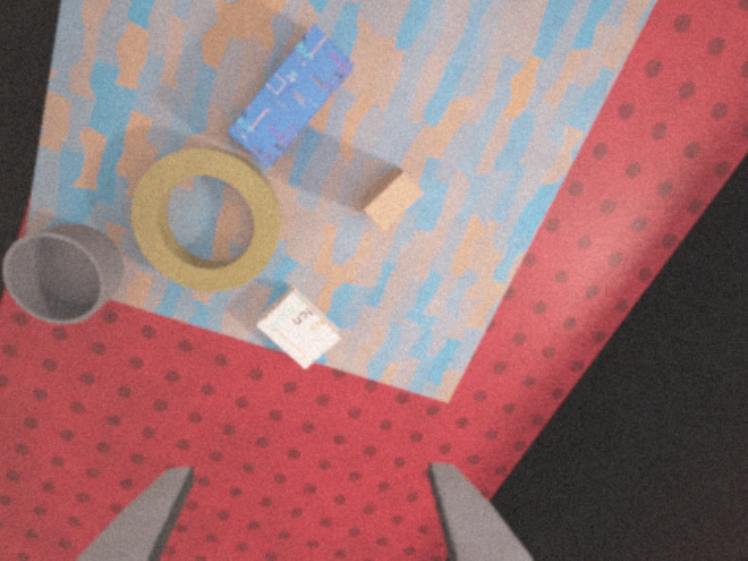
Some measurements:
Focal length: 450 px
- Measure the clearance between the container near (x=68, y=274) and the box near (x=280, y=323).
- around 0.12 metres
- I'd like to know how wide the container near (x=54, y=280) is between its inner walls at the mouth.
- around 0.07 metres
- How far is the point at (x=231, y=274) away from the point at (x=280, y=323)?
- around 0.06 metres
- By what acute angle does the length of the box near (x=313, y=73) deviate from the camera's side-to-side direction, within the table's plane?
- around 46°
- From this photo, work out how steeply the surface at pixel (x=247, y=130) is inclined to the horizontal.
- around 0°
